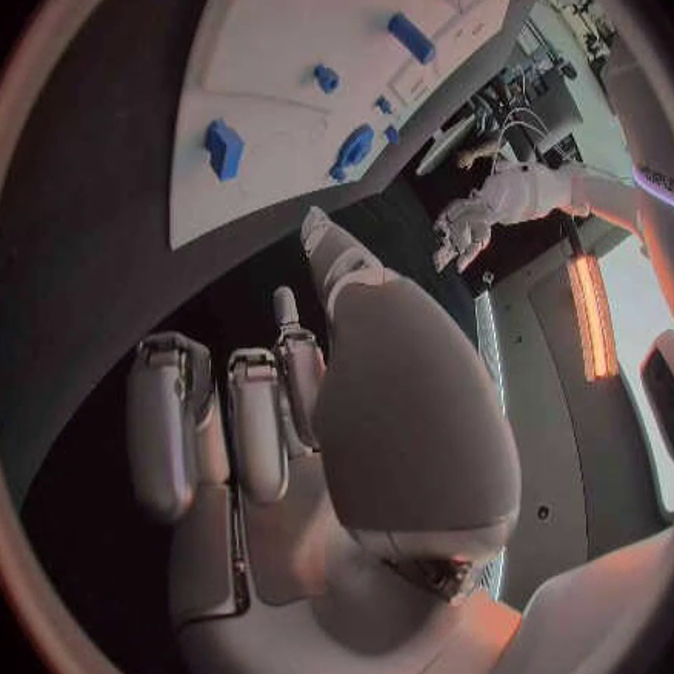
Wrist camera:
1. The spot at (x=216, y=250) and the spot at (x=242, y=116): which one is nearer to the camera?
The spot at (x=242, y=116).
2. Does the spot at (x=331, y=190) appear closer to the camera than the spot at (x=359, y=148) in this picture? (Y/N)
N.
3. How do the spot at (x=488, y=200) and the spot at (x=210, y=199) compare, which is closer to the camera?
The spot at (x=210, y=199).
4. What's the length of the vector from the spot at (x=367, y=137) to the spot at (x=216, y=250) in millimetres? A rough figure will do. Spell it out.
Two hundred twenty-four millimetres.
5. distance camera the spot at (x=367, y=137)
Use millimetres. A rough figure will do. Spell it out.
Two hundred twenty-six millimetres.
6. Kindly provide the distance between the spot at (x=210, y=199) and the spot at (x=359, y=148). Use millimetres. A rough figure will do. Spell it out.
Two hundred two millimetres.
